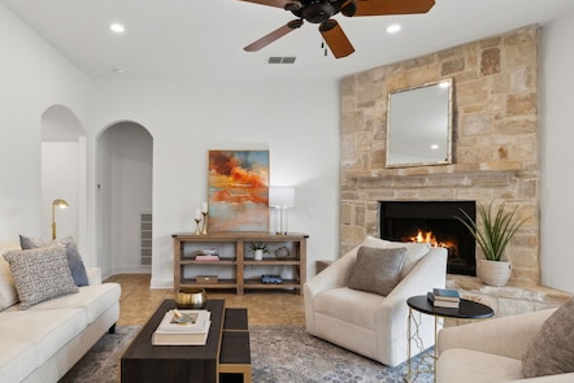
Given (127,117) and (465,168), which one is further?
(127,117)

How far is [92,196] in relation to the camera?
15.7 feet

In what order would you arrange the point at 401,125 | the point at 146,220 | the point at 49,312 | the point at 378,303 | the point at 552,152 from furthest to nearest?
the point at 146,220 → the point at 401,125 → the point at 552,152 → the point at 378,303 → the point at 49,312

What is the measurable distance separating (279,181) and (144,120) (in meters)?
2.02

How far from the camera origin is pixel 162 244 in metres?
4.89

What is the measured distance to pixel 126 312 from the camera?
3743 millimetres

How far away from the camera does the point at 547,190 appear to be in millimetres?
3872

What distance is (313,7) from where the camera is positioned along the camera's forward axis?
6.67 feet

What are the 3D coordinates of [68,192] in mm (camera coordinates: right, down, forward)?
(-3325, 18, 5286)

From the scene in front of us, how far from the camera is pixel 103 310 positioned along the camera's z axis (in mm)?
2653

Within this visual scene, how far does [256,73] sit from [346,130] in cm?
141

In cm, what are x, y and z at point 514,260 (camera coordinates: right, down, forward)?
(222, 69, 396)

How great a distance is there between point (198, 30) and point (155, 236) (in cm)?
269

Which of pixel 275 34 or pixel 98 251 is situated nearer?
pixel 275 34

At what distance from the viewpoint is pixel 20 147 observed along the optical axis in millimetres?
3170

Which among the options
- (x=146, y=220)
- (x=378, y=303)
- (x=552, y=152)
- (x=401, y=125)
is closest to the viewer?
(x=378, y=303)

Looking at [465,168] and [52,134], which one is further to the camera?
[52,134]

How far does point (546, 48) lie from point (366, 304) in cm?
309

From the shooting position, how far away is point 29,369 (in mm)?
1644

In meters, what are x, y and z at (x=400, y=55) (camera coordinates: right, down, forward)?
(1.25, -1.53, 4.49)

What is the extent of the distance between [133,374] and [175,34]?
3.18 meters

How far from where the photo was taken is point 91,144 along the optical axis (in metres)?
4.77

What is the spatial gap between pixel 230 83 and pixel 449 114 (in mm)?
2723
